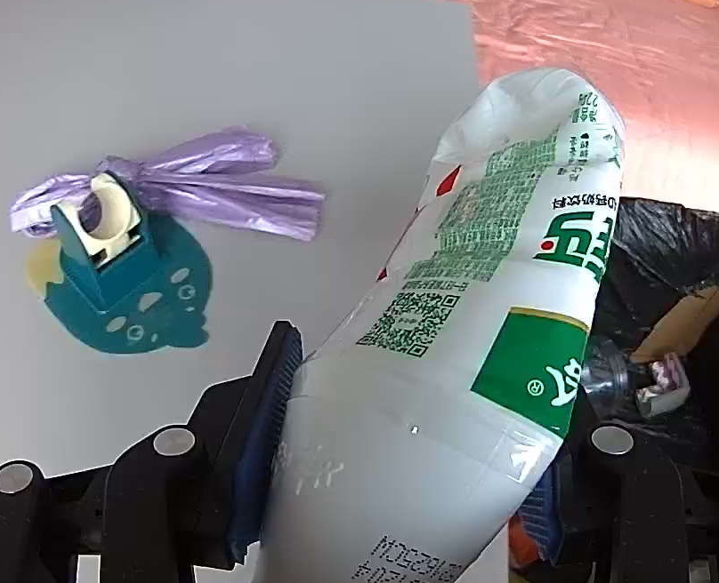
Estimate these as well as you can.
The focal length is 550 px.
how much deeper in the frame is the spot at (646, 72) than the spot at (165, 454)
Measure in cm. Close to 92 cm.
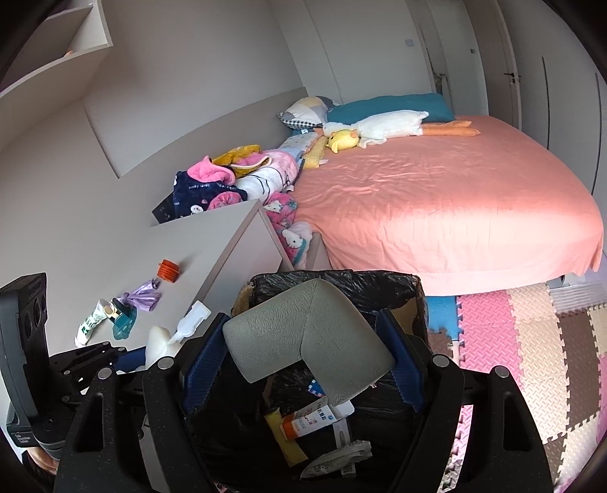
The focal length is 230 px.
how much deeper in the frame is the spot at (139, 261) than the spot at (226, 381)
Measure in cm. Close to 17 cm.
